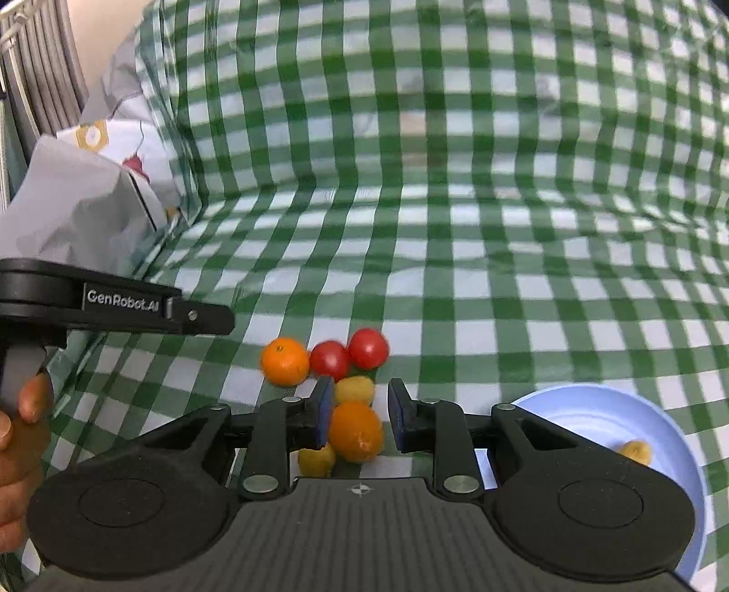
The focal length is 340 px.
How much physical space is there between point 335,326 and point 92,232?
32.6cm

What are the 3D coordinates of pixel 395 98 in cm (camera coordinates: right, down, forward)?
(4.4, -26.7, 38.2)

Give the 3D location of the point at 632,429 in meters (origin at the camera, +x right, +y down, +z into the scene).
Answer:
(0.193, 0.089, 0.173)

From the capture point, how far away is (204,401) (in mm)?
252

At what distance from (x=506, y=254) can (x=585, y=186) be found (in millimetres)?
224

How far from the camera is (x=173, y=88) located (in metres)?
0.385

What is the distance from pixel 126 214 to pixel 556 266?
1.729 ft

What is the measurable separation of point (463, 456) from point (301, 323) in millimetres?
247

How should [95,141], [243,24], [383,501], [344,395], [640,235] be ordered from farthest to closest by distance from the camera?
[95,141] > [243,24] > [640,235] > [344,395] > [383,501]

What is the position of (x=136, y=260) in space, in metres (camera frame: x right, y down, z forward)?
(-0.297, -0.059, 0.378)

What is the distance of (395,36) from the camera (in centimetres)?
32.5

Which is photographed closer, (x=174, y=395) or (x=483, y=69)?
(x=174, y=395)

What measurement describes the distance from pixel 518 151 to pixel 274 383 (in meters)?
0.412

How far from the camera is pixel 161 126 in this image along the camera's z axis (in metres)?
0.395

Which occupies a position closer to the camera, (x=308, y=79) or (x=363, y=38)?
(x=363, y=38)

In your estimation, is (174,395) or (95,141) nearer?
(174,395)

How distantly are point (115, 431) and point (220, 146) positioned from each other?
410 millimetres

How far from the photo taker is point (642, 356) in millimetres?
220

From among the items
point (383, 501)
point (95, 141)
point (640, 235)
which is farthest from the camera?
point (95, 141)

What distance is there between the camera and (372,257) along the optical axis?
350 mm

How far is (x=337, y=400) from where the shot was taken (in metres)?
0.234

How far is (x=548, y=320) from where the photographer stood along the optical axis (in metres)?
0.264

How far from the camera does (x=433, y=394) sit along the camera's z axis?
0.240 meters
